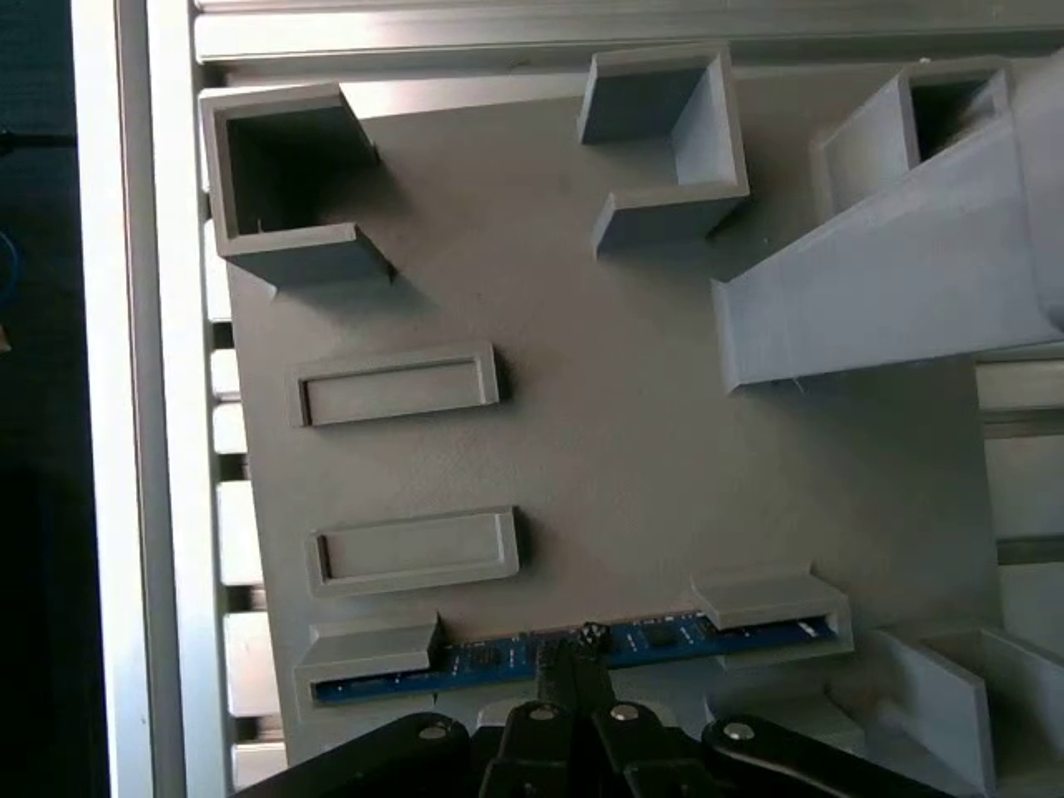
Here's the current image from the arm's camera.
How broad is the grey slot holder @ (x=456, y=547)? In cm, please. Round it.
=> 2 centimetres wide.
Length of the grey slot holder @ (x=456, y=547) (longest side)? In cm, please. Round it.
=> Maybe 6 centimetres.
